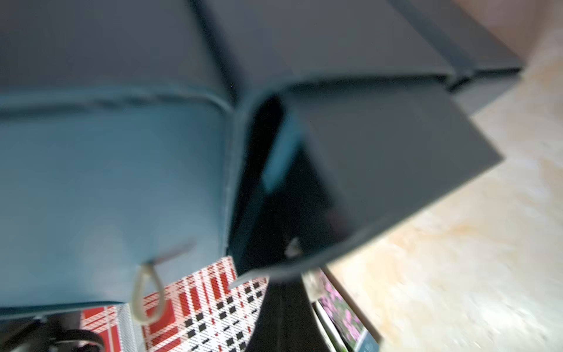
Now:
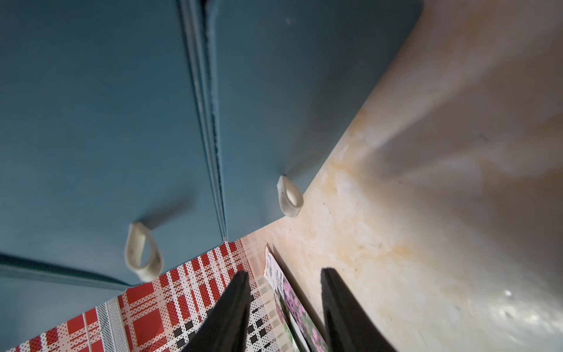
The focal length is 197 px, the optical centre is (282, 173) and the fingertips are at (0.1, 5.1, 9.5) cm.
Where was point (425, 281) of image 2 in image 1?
[480, 251]
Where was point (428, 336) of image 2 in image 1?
[478, 295]
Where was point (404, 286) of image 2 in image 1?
[459, 257]
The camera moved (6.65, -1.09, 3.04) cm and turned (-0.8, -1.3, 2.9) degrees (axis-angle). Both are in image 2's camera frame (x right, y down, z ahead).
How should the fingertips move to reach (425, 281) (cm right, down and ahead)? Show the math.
Same point in image 1: (480, 251)
Lens distortion: small
Corrected for the turn = (480, 251) rotated by (0.8, 1.3, -2.9) degrees = (492, 239)
Parallax in x = 492 − 425 = 67 px
Pixels from centre = 492 − 282 = 210 px
Depth = (focal length × move right − pixels from centre × move ahead) / parallax = (197 × 6.65 − 210 × 3.04) / 67 = (1310.05 − 638.4) / 67 = 671.65 / 67 = 10.0 cm
Right of the camera ≈ 7.3 cm
Down from the camera ≈ 5.1 cm
Offset = (right, down, depth) − fingertips = (7.3, 5.1, 10.0) − (0.1, 5.1, 9.5) = (7.2, 0.0, 0.5) cm
Is that point where the fingertips would close? no
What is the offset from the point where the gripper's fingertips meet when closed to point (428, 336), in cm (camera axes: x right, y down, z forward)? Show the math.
Same point in image 1: (478, 295)
Lens distortion: small
Corrected for the turn = (478, 295) rotated by (0.8, 1.3, -2.9) degrees = (491, 284)
Parallax in x = 491 − 428 = 63 px
Pixels from centre = 491 − 282 = 209 px
Depth = (focal length × move right − pixels from centre × move ahead) / parallax = (197 × 6.65 − 209 × 3.04) / 63 = (1310.05 − 635.36) / 63 = 674.69 / 63 = 10.7 cm
Right of the camera ≈ 8.0 cm
Down from the camera ≈ 8.3 cm
Offset = (right, down, depth) − fingertips = (8.0, 8.3, 10.7) − (0.1, 5.1, 9.5) = (7.9, 3.2, 1.2) cm
Is that point where the fingertips would close? no
